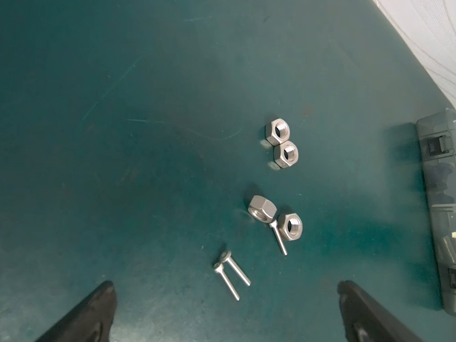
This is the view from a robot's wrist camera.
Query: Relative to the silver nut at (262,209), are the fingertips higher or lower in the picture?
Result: In the picture, the fingertips appear lower than the silver nut at (262,209).
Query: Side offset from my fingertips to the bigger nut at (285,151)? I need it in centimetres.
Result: My estimate is 6.3 centimetres to the right.
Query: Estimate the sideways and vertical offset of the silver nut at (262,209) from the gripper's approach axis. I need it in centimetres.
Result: The in-plane displacement from the gripper axis to the silver nut at (262,209) amounts to 3.3 centimetres to the right and 2.8 centimetres down.
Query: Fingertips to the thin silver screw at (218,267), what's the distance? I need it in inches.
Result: 3.8 inches from the fingertips.
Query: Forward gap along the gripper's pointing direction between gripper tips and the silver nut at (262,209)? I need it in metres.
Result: About 0.097 metres.
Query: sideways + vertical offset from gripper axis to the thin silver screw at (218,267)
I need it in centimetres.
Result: The gripper should go 0.6 centimetres to the left and 6.4 centimetres down.
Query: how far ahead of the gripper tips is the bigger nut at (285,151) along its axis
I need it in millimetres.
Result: 157 millimetres more.
